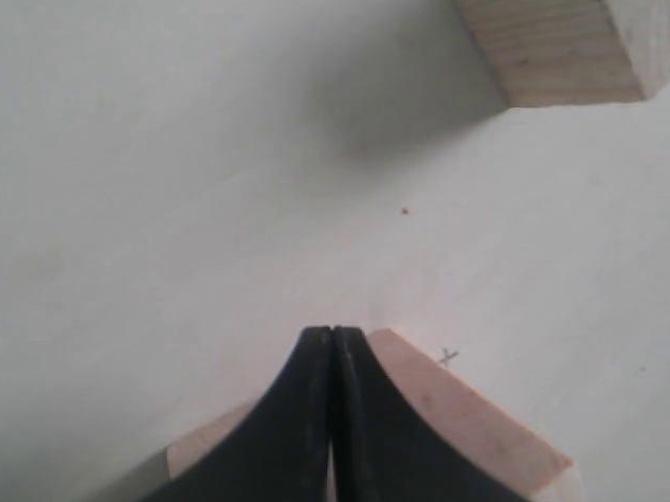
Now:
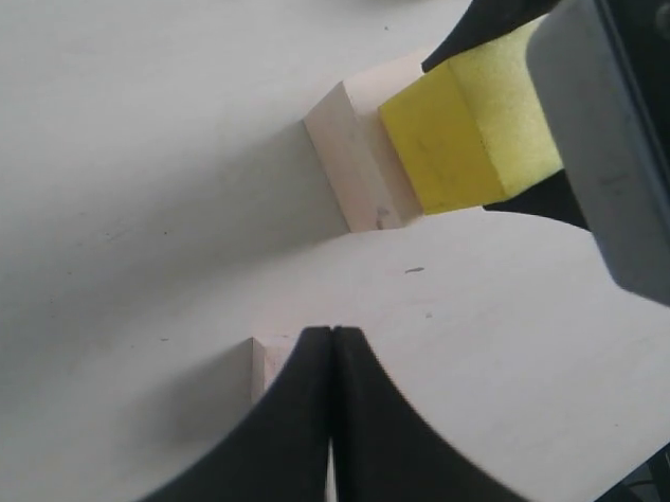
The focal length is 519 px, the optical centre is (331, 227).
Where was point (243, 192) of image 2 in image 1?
out of view
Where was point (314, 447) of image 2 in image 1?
on the gripper
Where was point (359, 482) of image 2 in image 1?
on the gripper
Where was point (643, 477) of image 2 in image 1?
out of view
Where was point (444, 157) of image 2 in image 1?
out of view
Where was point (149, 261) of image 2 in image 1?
out of view
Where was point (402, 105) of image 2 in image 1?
out of view
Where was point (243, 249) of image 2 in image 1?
out of view
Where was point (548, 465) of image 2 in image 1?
out of view
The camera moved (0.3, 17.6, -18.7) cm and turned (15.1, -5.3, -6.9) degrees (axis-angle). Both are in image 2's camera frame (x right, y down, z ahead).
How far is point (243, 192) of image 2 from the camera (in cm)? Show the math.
Match in image 1: out of view, so can't triangulate
Depth ≈ 31.8 cm
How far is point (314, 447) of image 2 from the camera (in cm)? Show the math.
Match in image 1: it moves with the camera, so can't triangulate
Depth ≈ 7.3 cm
